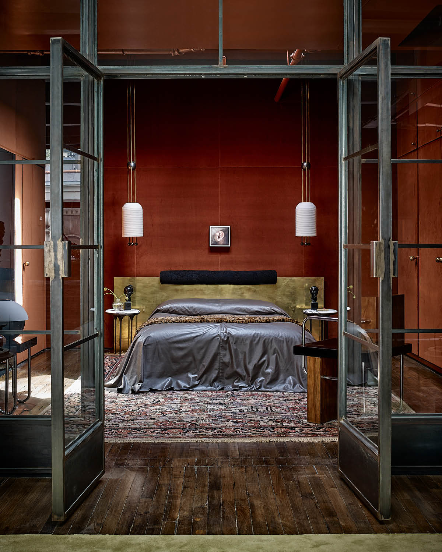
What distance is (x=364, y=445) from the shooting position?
2461 millimetres

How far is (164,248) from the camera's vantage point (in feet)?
22.0

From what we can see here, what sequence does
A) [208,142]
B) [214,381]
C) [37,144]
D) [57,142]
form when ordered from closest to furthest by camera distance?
[57,142] < [37,144] < [214,381] < [208,142]

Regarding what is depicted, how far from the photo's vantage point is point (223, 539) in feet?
6.98

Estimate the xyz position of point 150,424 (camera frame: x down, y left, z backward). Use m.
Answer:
(1.07, 0.51, -3.77)

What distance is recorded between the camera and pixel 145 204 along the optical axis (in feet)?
21.9

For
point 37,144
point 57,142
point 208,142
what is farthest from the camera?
point 208,142

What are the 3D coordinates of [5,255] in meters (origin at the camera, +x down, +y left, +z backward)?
(-0.11, 1.11, -2.72)

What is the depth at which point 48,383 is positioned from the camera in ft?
8.37

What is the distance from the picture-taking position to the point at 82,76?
2.64 m

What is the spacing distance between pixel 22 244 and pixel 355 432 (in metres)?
1.95

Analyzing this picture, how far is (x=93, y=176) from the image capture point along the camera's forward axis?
2756 millimetres

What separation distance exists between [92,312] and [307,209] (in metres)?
3.78

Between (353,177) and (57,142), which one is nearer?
(57,142)

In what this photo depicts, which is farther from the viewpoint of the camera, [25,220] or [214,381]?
[214,381]

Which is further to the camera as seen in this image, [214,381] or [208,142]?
[208,142]

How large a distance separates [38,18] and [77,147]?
2.60ft

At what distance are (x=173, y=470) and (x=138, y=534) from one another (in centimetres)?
72

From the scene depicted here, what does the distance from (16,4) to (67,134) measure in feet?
3.07

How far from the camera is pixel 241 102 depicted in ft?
21.7

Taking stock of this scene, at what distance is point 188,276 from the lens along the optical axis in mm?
6578

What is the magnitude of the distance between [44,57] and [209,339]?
2.81 meters

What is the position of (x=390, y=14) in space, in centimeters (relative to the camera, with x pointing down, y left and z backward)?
(-140, -91, -280)
